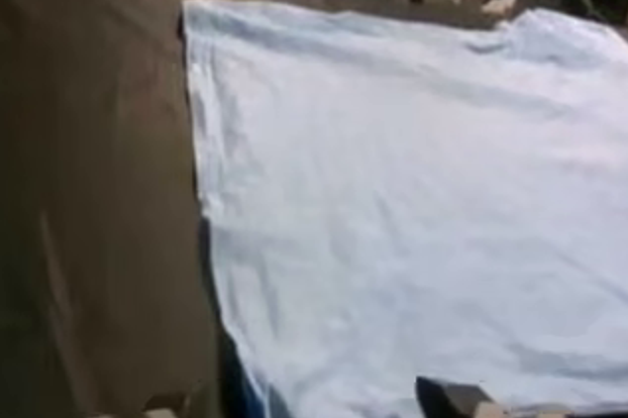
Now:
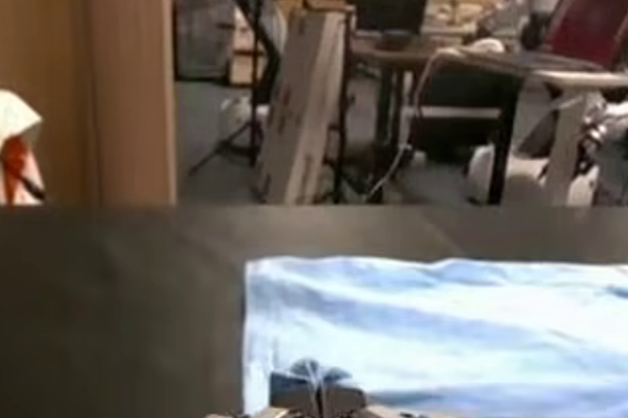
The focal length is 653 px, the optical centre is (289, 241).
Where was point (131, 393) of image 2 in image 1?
[43, 116]
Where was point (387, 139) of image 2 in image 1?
out of view
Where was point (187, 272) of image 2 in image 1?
[94, 24]
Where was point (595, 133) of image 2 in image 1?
out of view
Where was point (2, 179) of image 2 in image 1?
out of view
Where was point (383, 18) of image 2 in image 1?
out of view
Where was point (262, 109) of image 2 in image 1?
out of view
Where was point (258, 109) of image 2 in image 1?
out of view
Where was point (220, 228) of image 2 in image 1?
out of view
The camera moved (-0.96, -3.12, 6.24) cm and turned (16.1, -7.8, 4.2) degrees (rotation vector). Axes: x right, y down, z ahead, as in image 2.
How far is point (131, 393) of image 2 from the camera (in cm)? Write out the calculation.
Match in image 1: (43, 116)
Lens distortion: small
With the camera's turn undone = (43, 116) rotated by (-16.1, 7.8, -4.2) degrees = (141, 317)
Disparity in y = 317 - 393 = -76 px
Pixels from centre = 317 - 241 = 76 px
Depth = (focal length * move down - pixels from centre * move ahead) / disparity = (653 * (-3.12) - 76 * 6.24) / (-76) = (-2037.36 - 474.24) / (-76) = -2511.6 / (-76) = 33.0 cm
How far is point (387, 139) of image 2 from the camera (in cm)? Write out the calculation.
Match in image 1: out of view, so can't triangulate
Depth by eye ~ 228.7 cm
